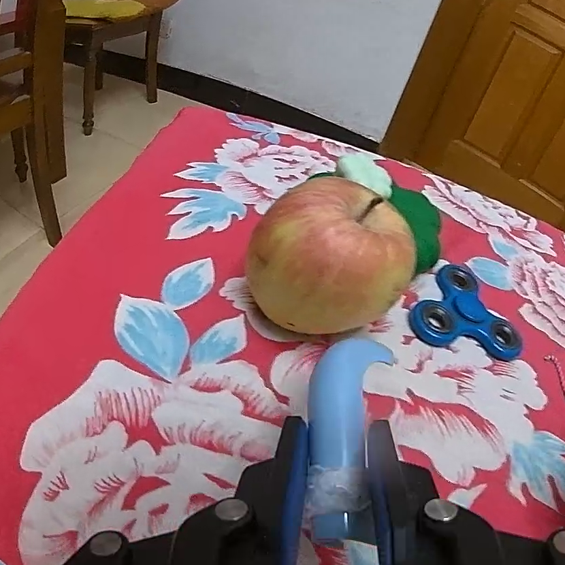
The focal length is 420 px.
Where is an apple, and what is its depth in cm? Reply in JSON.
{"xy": [330, 258], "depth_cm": 15.4}
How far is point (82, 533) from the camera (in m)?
0.112
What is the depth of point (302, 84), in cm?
138.2
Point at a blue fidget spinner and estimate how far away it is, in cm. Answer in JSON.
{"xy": [455, 316], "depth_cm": 22.8}
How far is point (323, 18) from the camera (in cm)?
118.0
